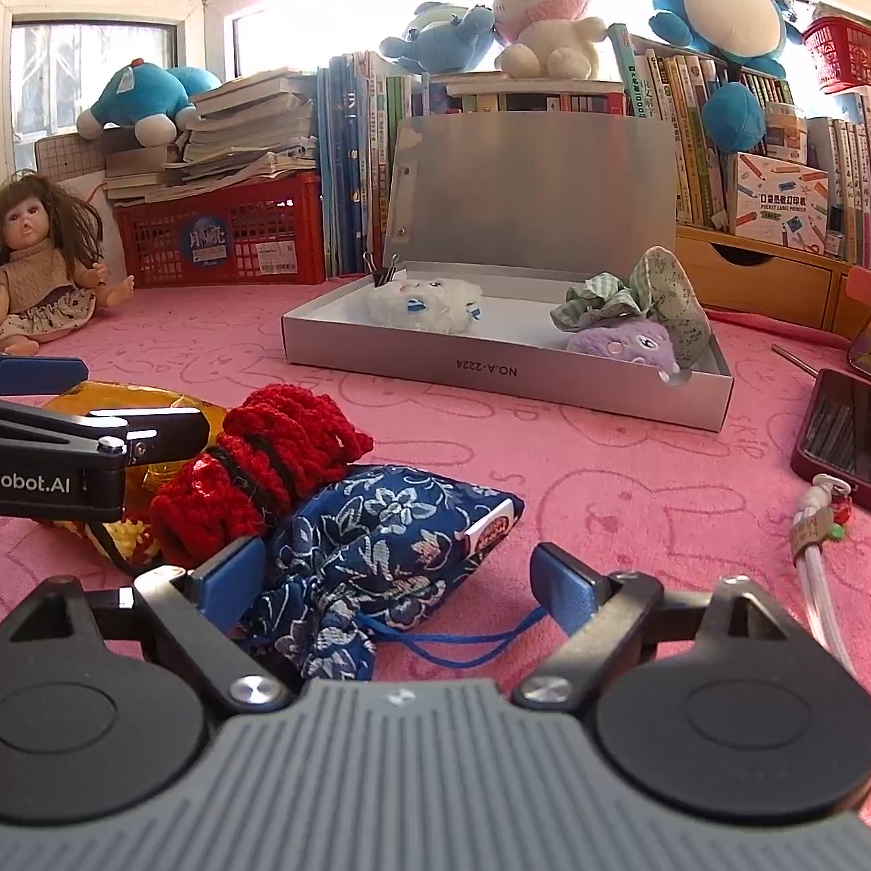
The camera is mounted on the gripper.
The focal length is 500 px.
Question: Should the camera pan left to bring the doll @ (37, 277) to the centre of the shot?
a. yes
b. no
Answer: a. yes

Question: If the arm carries something sideways from the blue floral pouch @ (376, 549) to the doll @ (37, 277), which direction does it move across the picture, right or left?
a. left
b. right
Answer: a. left

Question: Which of the blue floral pouch @ (376, 549) or the doll @ (37, 277) has the larger y coordinate if y increases upward in the image?
a. the blue floral pouch
b. the doll
Answer: b. the doll

Question: Sorting objects by depth in ascending order, with depth measured from the camera, which comes first, the doll @ (37, 277) or the blue floral pouch @ (376, 549)?
a. the blue floral pouch
b. the doll
Answer: a. the blue floral pouch

